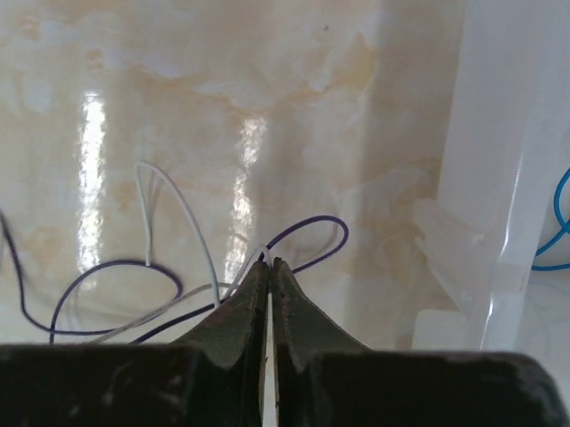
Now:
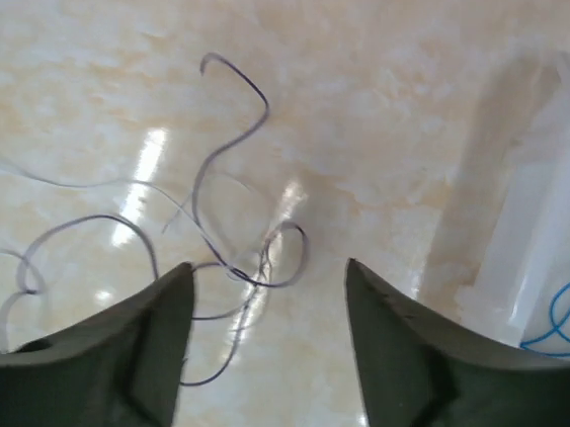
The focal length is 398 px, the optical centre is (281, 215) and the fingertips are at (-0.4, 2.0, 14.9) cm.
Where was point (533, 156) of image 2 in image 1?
out of view
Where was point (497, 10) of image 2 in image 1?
out of view
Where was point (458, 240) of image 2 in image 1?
[401, 129]
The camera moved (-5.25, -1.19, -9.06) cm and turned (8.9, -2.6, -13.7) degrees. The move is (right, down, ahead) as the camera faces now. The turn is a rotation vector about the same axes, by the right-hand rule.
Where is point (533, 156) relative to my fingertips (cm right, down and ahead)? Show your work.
Match in image 1: out of view, so can't triangulate
Depth ≈ 20.8 cm
Right of the camera ≈ 13.3 cm
Down from the camera ≈ -3.2 cm
From the fingertips = (right, down, depth) - fingertips = (13.3, -3.2, 20.8) - (-0.4, 2.0, 14.9) = (13.7, -5.2, 5.9) cm
Between the fingers? no
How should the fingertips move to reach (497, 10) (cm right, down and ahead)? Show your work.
Match in image 1: out of view, so can't triangulate
Depth ≈ 24.2 cm
Right of the camera ≈ 13.3 cm
Down from the camera ≈ -12.7 cm
From the fingertips = (right, down, depth) - fingertips = (13.3, -12.7, 24.2) - (-0.4, 2.0, 14.9) = (13.7, -14.7, 9.3) cm
Between the fingers? no
